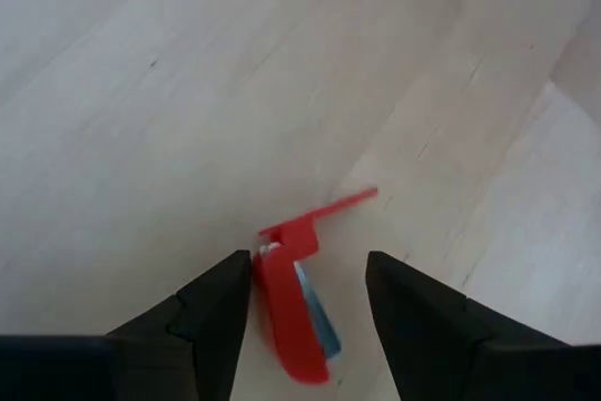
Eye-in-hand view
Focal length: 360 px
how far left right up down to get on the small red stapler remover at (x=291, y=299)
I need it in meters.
left 0.005 / down 0.005
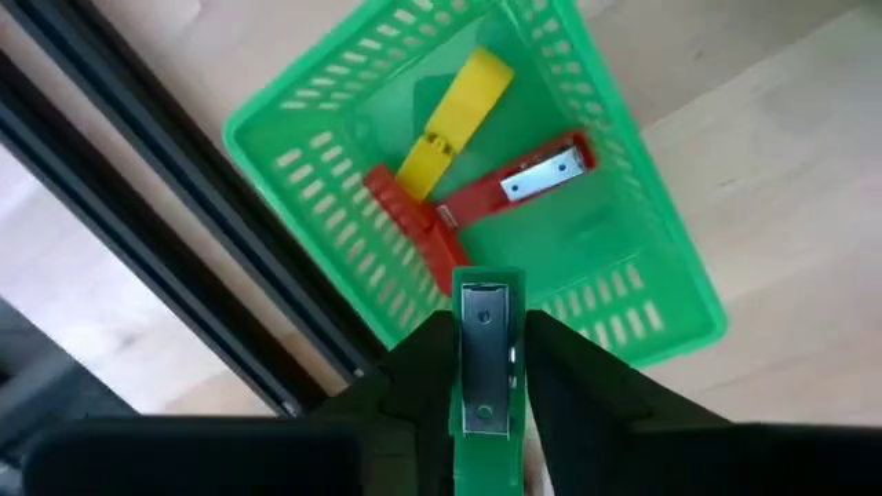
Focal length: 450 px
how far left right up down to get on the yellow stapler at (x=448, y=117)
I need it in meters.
left 0.009 / up 0.045
